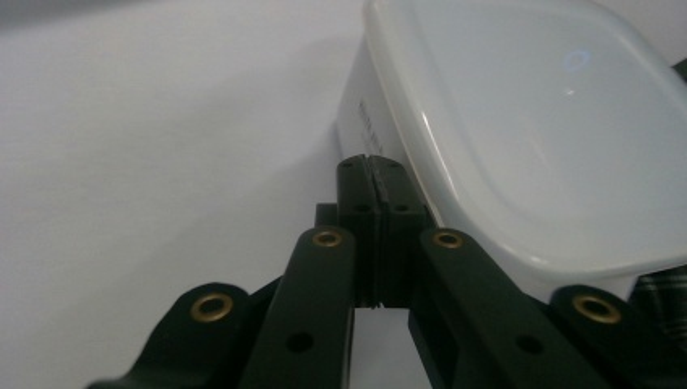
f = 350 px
**Question:** Could you tell me how far apart point (47, 115) and point (652, 42) really are, in cm? Tell me briefly.
**Answer:** From point (47, 115) to point (652, 42) it is 42.2 cm.

**Question:** Tell me the distance from the viewpoint to point (91, 252). (Unit: cm) Tell me briefly.
**Answer:** The z-distance from the camera to point (91, 252) is 10.7 cm.

**Question:** Point (418, 284) is it farther from camera than point (294, 81)? Return a boolean.
**Answer:** False

**Question:** Tell me the distance from the camera to point (26, 21). (Unit: cm) Tell me briefly.
**Answer:** The camera sees point (26, 21) at a depth of 14.2 cm.

